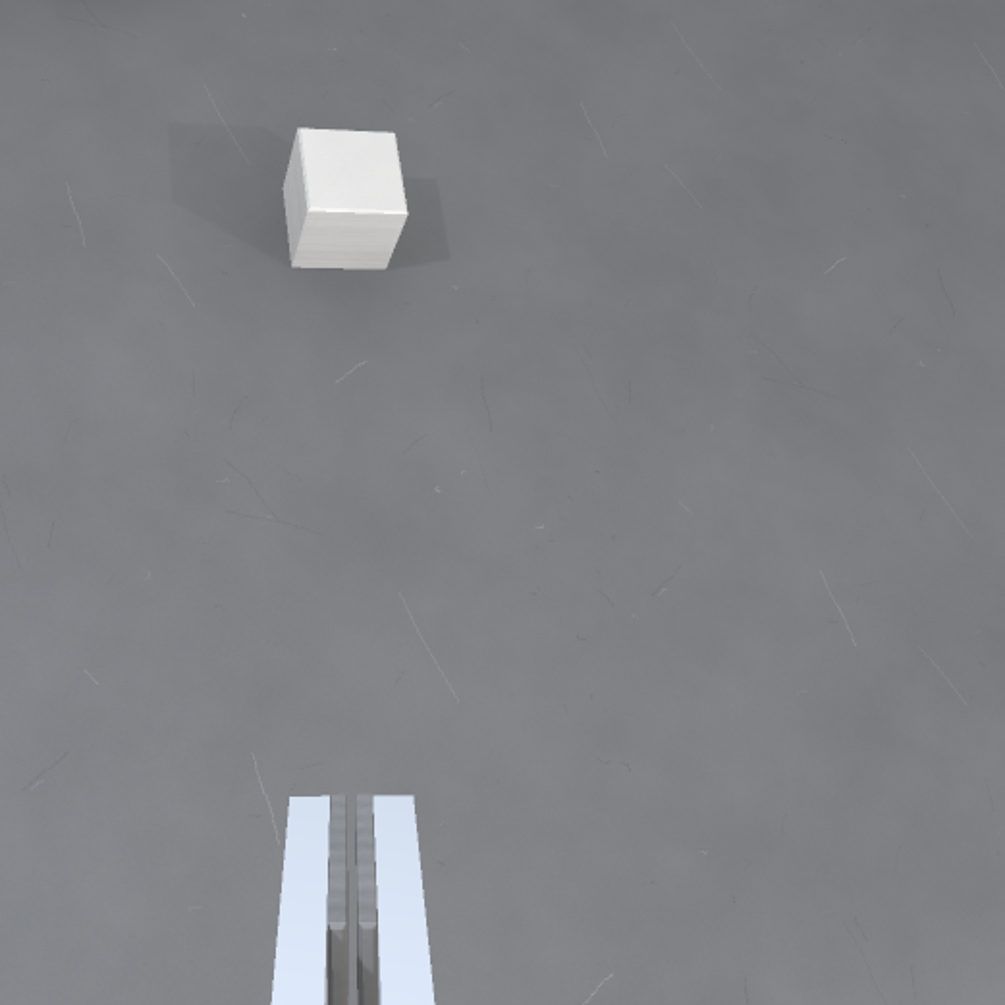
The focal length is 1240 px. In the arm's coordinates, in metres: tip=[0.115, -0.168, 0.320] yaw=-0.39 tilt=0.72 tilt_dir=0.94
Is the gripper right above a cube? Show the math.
Cube: at (344, 199)
Where the gripper would land, going straight down: (182, 984)
Offset right in the image ≈ 0.040 m
Offset up in the image ≈ 0.250 m
Image right, in the arm's axes = (cos(yaw), sin(yaw)) = (cos(-0.39), sin(-0.39)) = (0.925, -0.380)
Image up, in the arm's axes = (-sin(yaw), cos(yaw)) = (0.380, 0.925)
Move = offset right × image right + offset up × image up = 0.040 × (0.925, -0.380) + 0.250 × (0.380, 0.925) = (0.132, 0.216) m
New position = tip + move = (0.115, -0.168) + (0.132, 0.216) = (0.247, 0.048) m
Length of the move = √(0.132² + 0.216²) = 0.253 m
Lined up (within 0.02 m)? 0.253 ≥ 0.02, so no
